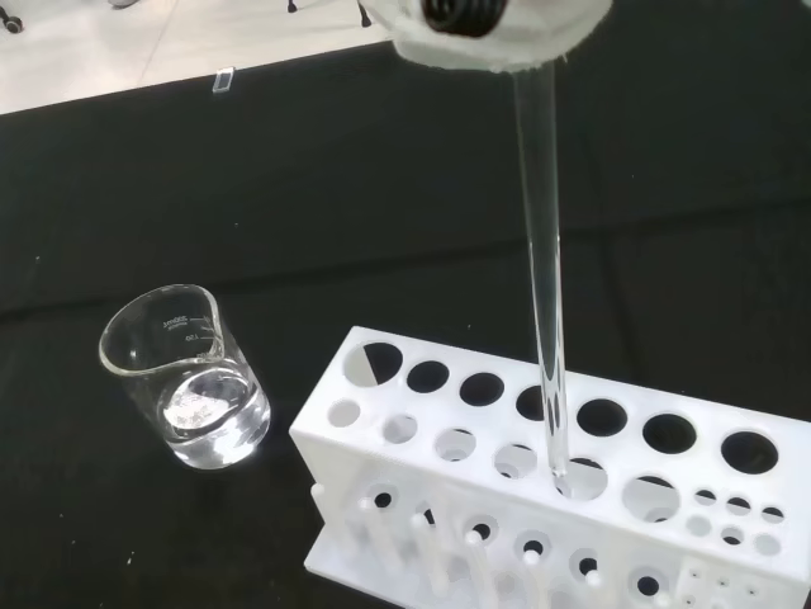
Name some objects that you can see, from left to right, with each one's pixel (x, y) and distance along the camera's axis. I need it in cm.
- glass beaker: [171, 349]; 48.0 cm
- white test tube rack: [434, 486]; 36.1 cm

